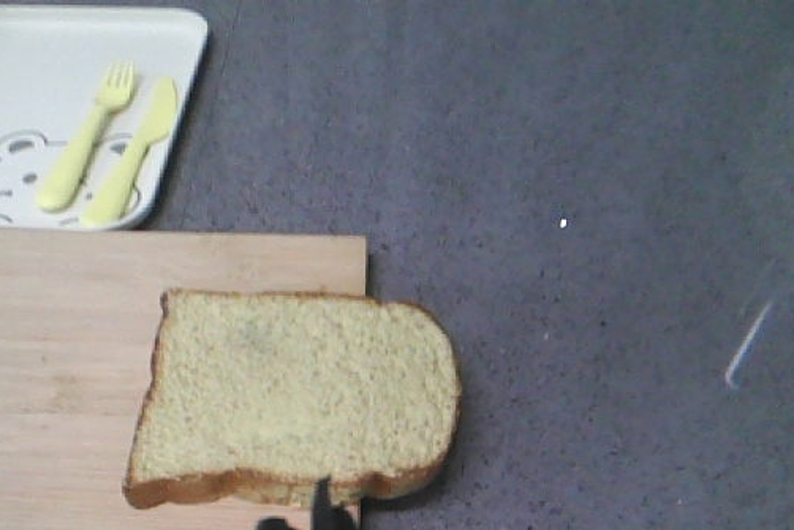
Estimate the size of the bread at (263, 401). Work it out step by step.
Real size ≈ 13.9 cm
Edge pixels: (146, 398), (458, 406)
Apparent size = sqrt((458 - 146)^2 + (406 - 398)^2) = 312 px
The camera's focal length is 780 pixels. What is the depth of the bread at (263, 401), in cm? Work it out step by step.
Depth = focal length * real size / apparent size = 780 * 13.9 / 312 = 34.8 cm
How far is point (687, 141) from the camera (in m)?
0.504
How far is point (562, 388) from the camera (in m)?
0.383
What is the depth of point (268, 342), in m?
0.369
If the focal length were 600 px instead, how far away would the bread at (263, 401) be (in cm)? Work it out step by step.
Depth = focal length * real size / apparent size = 600 * 13.9 / 312 = 26.7 cm
